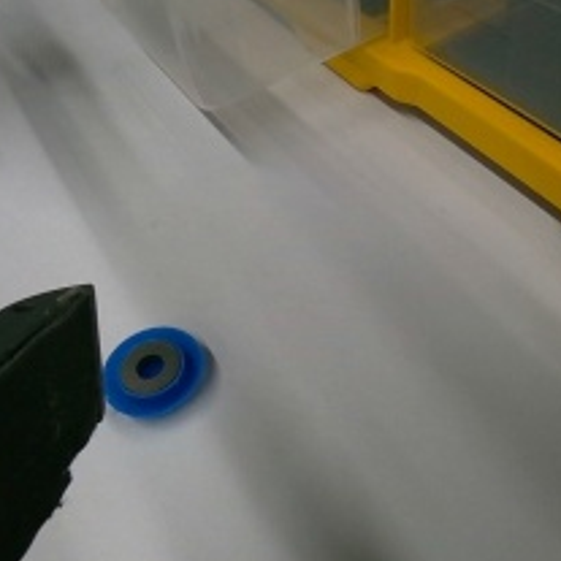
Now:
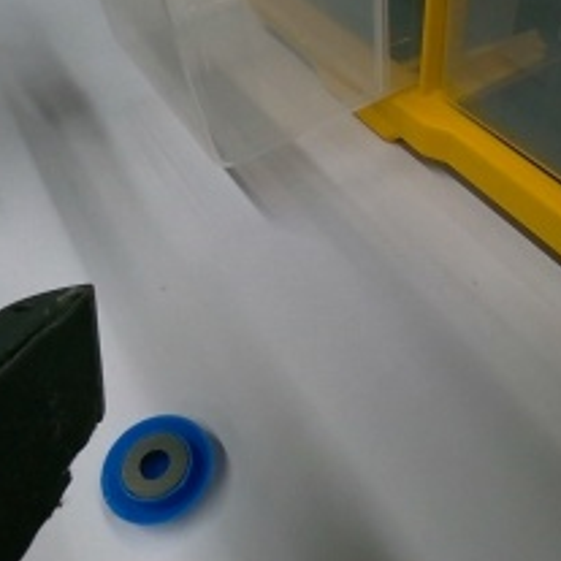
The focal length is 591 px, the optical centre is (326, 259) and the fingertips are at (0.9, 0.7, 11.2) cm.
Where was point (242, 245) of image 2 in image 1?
[226, 184]
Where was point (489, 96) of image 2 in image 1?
[454, 42]
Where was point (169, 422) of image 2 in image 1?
[165, 332]
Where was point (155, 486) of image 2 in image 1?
[150, 385]
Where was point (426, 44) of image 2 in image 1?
out of view
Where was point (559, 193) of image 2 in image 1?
[518, 123]
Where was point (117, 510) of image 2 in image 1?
[117, 406]
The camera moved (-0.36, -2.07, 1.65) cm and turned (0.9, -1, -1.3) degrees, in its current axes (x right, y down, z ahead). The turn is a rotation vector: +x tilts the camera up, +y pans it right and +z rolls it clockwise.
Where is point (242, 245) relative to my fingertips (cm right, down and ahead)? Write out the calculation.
Match in image 1: (226, 184)
Lens distortion: small
Without the rotation = (226, 184) rotated by (-0.9, 1, 1.3) degrees = (238, 191)
Shift in y = 191 - 245 = -54 px
Pixels from centre = 191 - 259 = -68 px
Depth = (focal length × move down - pixels from centre × move ahead) / shift = (591 × (-2.07) - (-68) × 1.65) / (-54) = (-1223.37 - (-112.2)) / (-54) = -1111.17 / (-54) = 20.6 cm
Right of the camera = (x - centre x) × depth / focal length = (242 - 326) × 20.6 / 591 = -2.9 cm
Down from the camera = (y - centre y) × depth / focal length = (245 - 259) × 20.6 / 591 = -0.5 cm
Offset = (right, down, depth) - fingertips = (-2.9, -0.5, 20.6) - (0.9, 0.7, 11.2) = (-3.8, -1.2, 9.4) cm
Between the fingers? no
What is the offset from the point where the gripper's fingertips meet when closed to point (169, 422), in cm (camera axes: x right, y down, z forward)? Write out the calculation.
Match in image 1: (165, 332)
Lens distortion: small
Without the rotation = (165, 332) rotated by (-0.9, 1, 1.3) degrees = (174, 338)
Shift in y = 338 - 422 = -84 px
Pixels from centre = 338 - 259 = 79 px
Depth = (focal length × move down - pixels from centre × move ahead) / shift = (591 × (-2.07) - 79 × 1.65) / (-84) = (-1223.37 - 130.35) / (-84) = -1353.72 / (-84) = 16.1 cm
Right of the camera = (x - centre x) × depth / focal length = (169 - 326) × 16.1 / 591 = -4.3 cm
Down from the camera = (y - centre y) × depth / focal length = (422 - 259) × 16.1 / 591 = 4.4 cm
Offset = (right, down, depth) - fingertips = (-4.3, 4.4, 16.1) - (0.9, 0.7, 11.2) = (-5.2, 3.7, 4.9) cm
Between the fingers? no
